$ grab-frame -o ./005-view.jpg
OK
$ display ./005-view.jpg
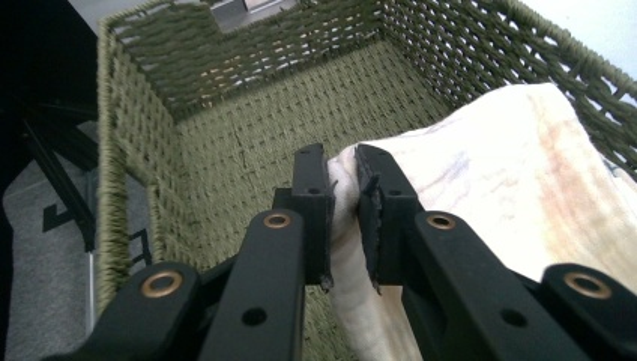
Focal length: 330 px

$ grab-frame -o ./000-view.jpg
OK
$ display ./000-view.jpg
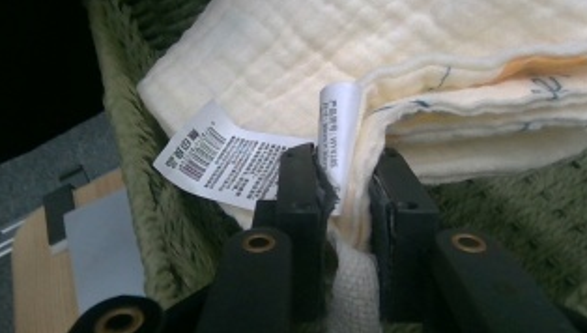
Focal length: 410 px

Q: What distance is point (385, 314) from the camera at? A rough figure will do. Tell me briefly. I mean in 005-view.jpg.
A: Looks like 100 mm.
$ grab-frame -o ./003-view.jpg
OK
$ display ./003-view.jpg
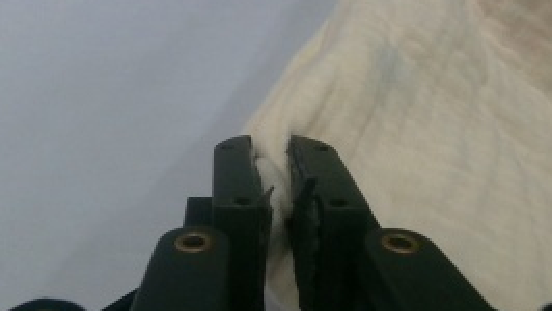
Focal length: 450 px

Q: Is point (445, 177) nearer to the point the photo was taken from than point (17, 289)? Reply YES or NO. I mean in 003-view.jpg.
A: NO
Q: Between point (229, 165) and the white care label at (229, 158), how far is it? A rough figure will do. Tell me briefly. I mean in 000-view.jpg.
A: About 4 mm.
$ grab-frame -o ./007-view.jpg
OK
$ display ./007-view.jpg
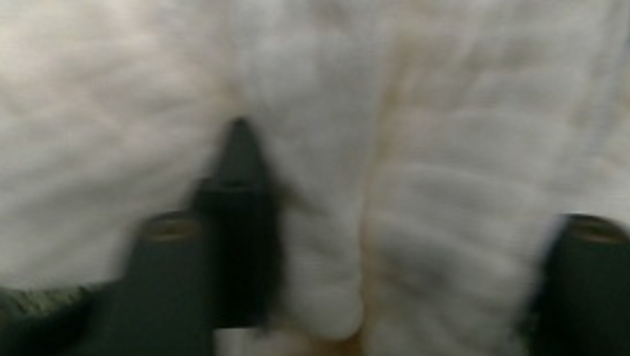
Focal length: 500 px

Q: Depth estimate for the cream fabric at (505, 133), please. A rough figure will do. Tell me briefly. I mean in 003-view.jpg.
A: Close to 179 mm.
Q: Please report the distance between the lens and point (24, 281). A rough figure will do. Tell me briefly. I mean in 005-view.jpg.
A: 975 mm from the camera.
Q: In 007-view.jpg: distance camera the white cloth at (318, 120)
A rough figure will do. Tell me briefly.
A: 90 mm.
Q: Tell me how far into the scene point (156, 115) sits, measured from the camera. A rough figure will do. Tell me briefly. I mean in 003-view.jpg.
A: Maybe 156 mm.
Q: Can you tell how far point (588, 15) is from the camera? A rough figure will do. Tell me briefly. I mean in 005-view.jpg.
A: 334 mm from the camera.
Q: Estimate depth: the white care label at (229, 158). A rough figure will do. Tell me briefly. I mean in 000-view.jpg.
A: About 133 mm from the camera.
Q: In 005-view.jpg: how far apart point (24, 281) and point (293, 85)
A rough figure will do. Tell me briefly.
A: Close to 1141 mm.
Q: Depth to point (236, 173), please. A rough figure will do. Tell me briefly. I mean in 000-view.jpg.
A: Maybe 126 mm.
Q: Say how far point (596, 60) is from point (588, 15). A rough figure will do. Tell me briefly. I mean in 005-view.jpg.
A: 256 mm
